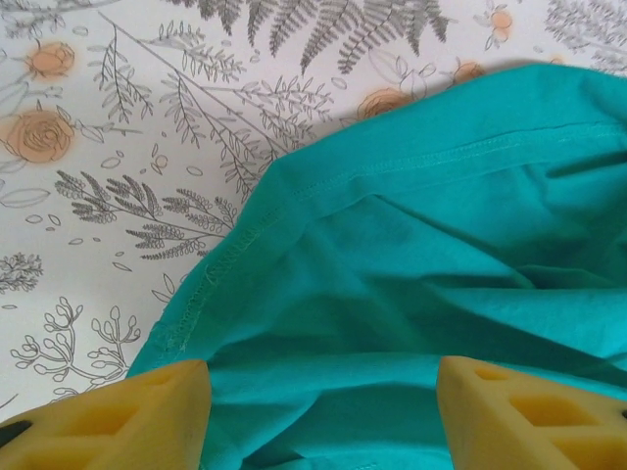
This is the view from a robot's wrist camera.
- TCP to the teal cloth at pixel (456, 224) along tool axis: 4 in
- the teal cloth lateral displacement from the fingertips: Right 3 in
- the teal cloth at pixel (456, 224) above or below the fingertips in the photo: Above
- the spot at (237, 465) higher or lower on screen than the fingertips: Lower
